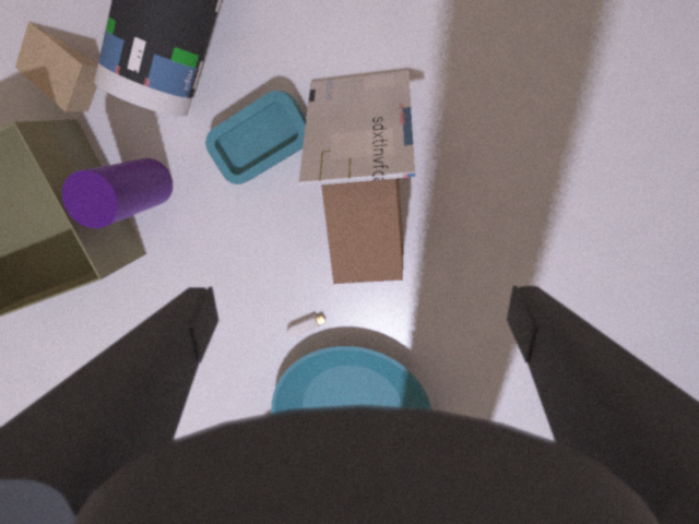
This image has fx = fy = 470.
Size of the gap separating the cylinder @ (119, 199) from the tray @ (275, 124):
4.9 cm
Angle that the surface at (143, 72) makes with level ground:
21°
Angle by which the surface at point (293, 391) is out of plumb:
60°
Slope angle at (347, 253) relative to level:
0°
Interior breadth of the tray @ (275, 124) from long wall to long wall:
3.5 cm
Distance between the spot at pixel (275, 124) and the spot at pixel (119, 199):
13.6 cm
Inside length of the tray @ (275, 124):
6.9 cm
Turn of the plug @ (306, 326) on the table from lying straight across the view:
27°
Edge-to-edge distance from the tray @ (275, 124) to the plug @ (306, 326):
14.0 cm
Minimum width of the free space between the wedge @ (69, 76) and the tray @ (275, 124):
10.8 cm
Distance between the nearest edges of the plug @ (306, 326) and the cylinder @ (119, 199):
16.5 cm
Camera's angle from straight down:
20°
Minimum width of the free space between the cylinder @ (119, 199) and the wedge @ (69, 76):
5.7 cm
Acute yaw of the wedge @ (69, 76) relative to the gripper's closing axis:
32°
